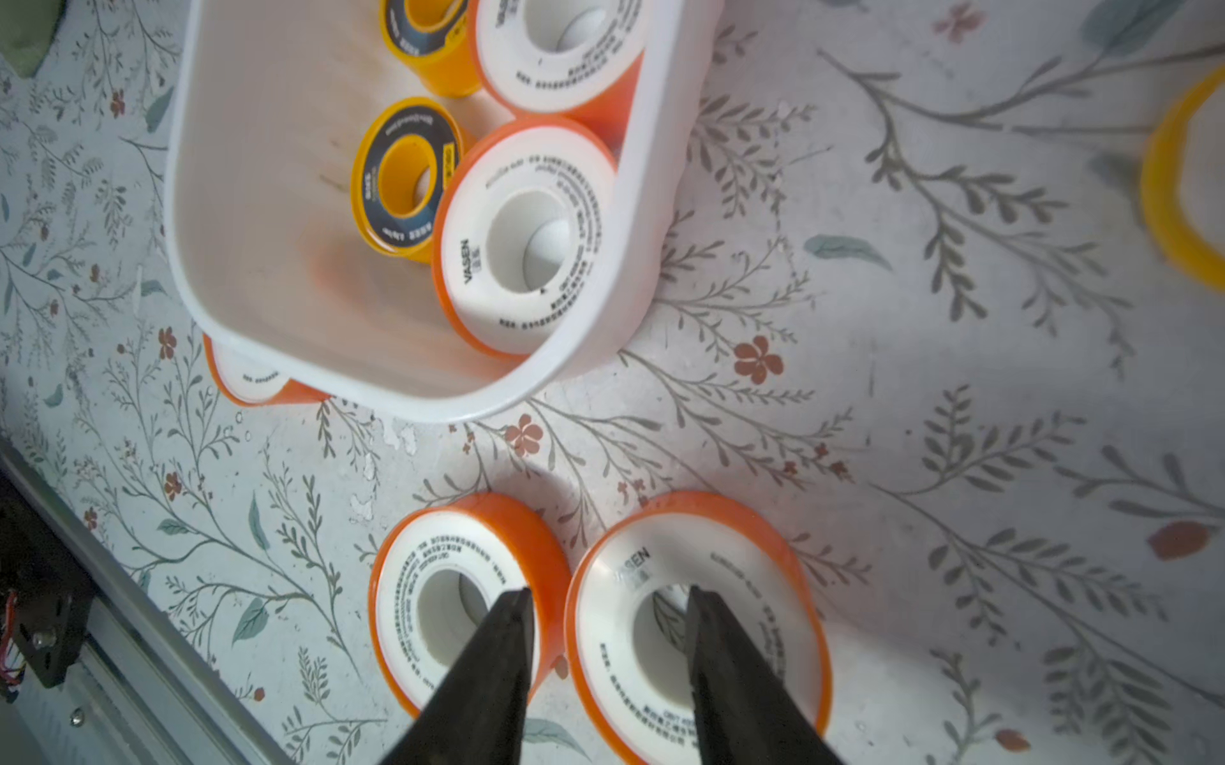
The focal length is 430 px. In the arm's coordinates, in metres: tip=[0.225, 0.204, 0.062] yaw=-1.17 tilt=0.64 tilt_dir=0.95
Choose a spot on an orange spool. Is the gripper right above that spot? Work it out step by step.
Orange spool: at (628, 576)
Going straight down, the gripper lands at: (644, 575)
Offset right in the image ≈ -0.005 m
Offset up in the image ≈ -0.001 m
Image right, in the arm's axes = (cos(yaw), sin(yaw)) = (cos(-1.17), sin(-1.17)) = (0.390, -0.921)
Image up, in the arm's axes = (-sin(yaw), cos(yaw)) = (0.921, 0.390)
Move = offset right × image right + offset up × image up = -0.005 × (0.390, -0.921) + (-0.001) × (0.921, 0.390) = (-0.003, 0.004) m
Goal = tip + move = (0.225, 0.204) + (-0.003, 0.004) = (0.222, 0.208) m
Length of the move = √((-0.003)² + 0.004²) = 0.005 m
Lined up (within 0.02 m)? 0.005 < 0.02, so yes
